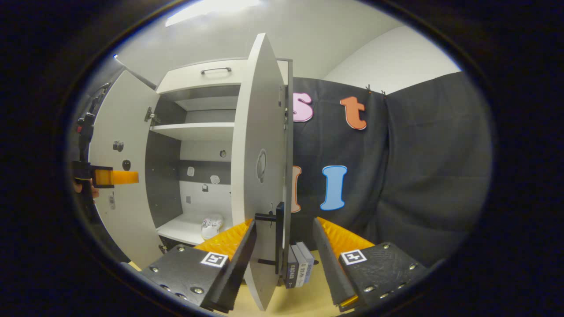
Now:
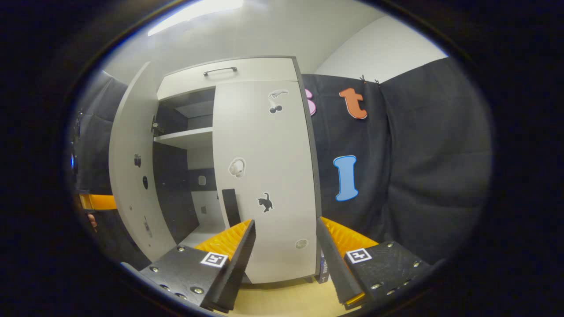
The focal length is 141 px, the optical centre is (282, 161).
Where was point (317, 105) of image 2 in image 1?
[314, 111]
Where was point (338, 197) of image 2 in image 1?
[323, 206]
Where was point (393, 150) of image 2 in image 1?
[389, 165]
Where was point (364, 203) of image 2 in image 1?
[349, 215]
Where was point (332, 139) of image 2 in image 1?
[324, 147]
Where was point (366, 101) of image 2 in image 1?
[368, 111]
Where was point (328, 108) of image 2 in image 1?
[325, 115]
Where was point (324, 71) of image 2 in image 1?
[334, 77]
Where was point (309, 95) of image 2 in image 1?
[308, 100]
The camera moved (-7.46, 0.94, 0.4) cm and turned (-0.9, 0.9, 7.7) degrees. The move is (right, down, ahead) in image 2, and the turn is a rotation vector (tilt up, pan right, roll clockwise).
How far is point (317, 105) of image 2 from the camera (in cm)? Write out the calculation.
Same point in image 1: (314, 111)
Lens distortion: too large to triangulate
Estimated depth: about 78.6 cm
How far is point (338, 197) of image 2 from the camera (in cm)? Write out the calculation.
Same point in image 1: (323, 206)
Lens distortion: too large to triangulate
Estimated depth: about 81.2 cm
